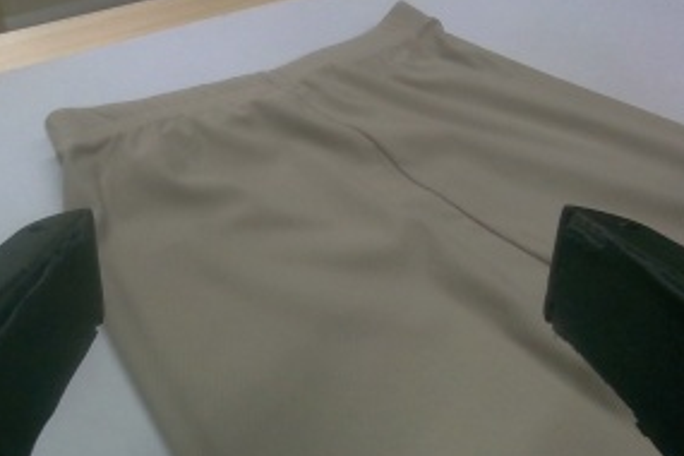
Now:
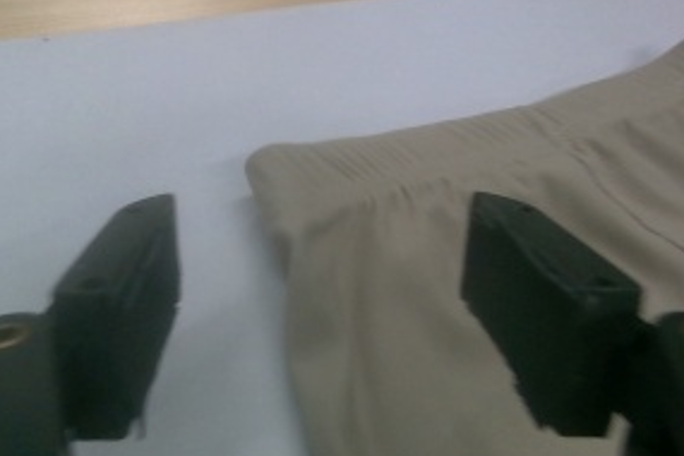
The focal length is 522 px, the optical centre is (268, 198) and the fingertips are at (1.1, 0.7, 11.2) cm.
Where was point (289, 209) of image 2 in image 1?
[64, 140]
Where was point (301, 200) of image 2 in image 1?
[73, 135]
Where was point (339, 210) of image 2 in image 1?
[103, 139]
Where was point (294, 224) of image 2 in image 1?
[65, 146]
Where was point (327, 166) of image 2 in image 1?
[98, 116]
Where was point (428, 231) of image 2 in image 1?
[168, 141]
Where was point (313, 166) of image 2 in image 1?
[87, 117]
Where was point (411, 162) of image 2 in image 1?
[161, 108]
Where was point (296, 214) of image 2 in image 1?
[67, 142]
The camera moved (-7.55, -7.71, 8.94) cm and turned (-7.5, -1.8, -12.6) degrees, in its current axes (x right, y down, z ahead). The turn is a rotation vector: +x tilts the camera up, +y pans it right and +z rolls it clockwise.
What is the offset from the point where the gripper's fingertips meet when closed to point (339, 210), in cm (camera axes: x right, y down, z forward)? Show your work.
Match in image 1: (103, 139)
Lens distortion: small
With the camera's turn undone = (103, 139) rotated by (7.5, 1.8, 12.6) degrees = (141, 36)
Shift in x = 141 − 339 = -198 px
Pixels from centre = 141 − 268 = -127 px
Depth = (focal length × move right − pixels from centre × move ahead) ÷ shift = (522 × (-7.55) − (-127) × 8.94) ÷ (-198) = (-3941.1 − (-1135.38)) ÷ (-198) = -2805.72 ÷ (-198) = 14.2 cm
Right of the camera = (x − centre x) × depth ÷ focal length = (339 − 268) × 14.2 ÷ 522 = 1.9 cm
Down from the camera = (y − centre y) × depth ÷ focal length = (210 − 198) × 14.2 ÷ 522 = 0.3 cm
Offset = (right, down, depth) − fingertips = (1.9, 0.3, 14.2) − (1.1, 0.7, 11.2) = (0.8, -0.4, 3.0) cm
Between the fingers? no
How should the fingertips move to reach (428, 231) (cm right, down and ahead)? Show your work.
Match in image 1: (168, 141)
Lens distortion: small
With the camera's turn undone = (168, 141) rotated by (7.5, 1.8, 12.6) degrees = (205, 52)
Shift in x = 205 − 428 = -223 px
Pixels from centre = 205 − 268 = -63 px
Depth = (focal length × move right − pixels from centre × move ahead) ÷ shift = (522 × (-7.55) − (-63) × 8.94) ÷ (-223) = (-3941.1 − (-563.22)) ÷ (-223) = -3377.88 ÷ (-223) = 15.1 cm
Right of the camera = (x − centre x) × depth ÷ focal length = (428 − 268) × 15.1 ÷ 522 = 4.6 cm
Down from the camera = (y − centre y) × depth ÷ focal length = (231 − 198) × 15.1 ÷ 522 = 1.0 cm
Offset = (right, down, depth) − fingertips = (4.6, 1.0, 15.1) − (1.1, 0.7, 11.2) = (3.5, 0.3, 3.9) cm
Between the fingers? no
